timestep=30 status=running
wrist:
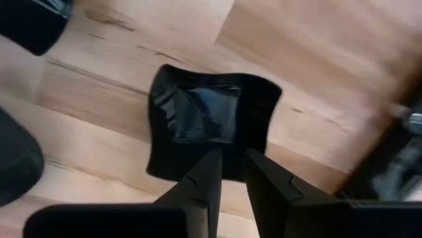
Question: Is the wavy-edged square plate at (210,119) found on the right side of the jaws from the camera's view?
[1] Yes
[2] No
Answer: [2] No

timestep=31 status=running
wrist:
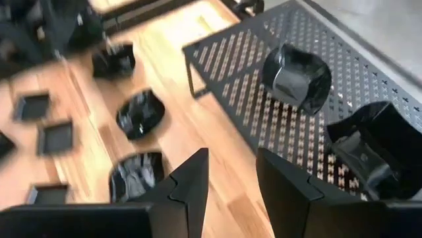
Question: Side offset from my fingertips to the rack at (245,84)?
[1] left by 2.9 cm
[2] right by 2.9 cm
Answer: [2] right by 2.9 cm

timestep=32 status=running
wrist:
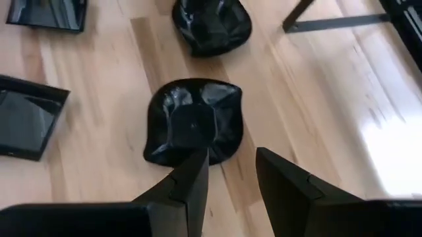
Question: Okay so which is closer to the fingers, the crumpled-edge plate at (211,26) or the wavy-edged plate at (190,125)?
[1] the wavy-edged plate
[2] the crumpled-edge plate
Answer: [1] the wavy-edged plate

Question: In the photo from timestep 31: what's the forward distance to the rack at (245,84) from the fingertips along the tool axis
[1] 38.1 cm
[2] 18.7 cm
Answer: [2] 18.7 cm

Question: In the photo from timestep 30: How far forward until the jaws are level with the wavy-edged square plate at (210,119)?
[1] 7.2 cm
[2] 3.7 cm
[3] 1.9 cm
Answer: [1] 7.2 cm

